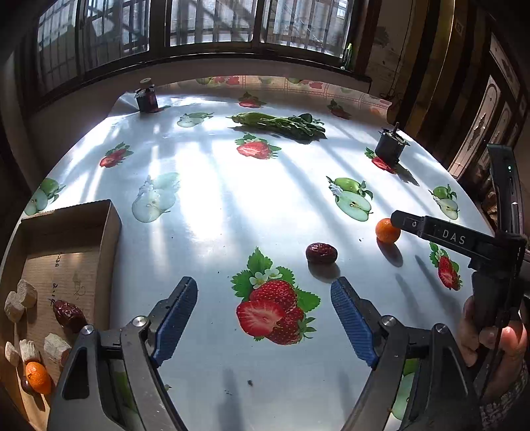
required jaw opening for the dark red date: 0.8 inches
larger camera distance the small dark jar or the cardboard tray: the small dark jar
